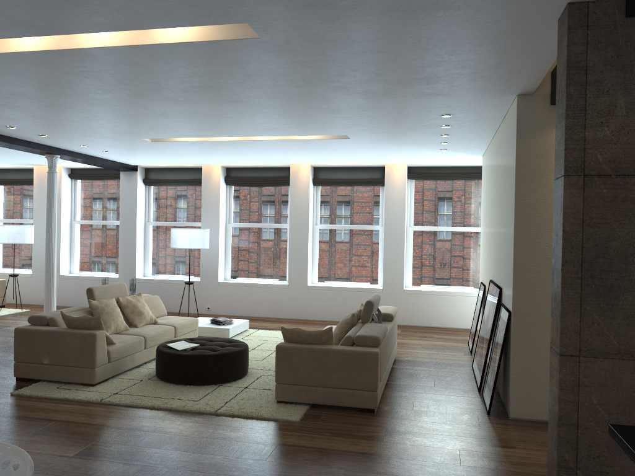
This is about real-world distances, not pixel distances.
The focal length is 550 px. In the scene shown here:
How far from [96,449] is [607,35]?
4.42 m

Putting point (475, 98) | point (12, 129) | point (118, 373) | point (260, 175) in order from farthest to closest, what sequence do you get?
point (260, 175), point (12, 129), point (118, 373), point (475, 98)

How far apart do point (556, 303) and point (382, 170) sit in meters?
7.60

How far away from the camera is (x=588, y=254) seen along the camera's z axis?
3050 mm

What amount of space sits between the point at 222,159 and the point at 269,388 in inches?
210

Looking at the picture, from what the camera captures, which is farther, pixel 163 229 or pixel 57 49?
pixel 163 229

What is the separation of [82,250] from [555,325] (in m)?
11.0

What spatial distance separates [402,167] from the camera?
10.2 metres

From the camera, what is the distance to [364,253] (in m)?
10.7

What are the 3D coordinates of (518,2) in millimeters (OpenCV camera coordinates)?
(1124, -1322, 3080)

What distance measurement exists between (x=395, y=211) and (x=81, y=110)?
589cm

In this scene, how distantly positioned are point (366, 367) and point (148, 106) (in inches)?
139

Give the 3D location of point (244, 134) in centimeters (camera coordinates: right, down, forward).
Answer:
(-99, -140, 744)

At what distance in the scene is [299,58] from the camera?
4.15 metres

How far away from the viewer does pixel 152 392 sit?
5.61 metres

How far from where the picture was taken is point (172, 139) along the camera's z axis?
26.7ft

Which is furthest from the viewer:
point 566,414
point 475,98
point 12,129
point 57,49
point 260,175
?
point 260,175

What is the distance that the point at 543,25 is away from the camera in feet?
11.2

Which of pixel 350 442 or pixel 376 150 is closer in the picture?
pixel 350 442

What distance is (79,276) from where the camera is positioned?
1170 cm

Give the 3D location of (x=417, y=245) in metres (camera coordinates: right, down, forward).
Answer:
(1.90, 0.14, 10.52)

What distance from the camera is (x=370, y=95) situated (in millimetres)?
5215

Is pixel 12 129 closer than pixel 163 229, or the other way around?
pixel 12 129
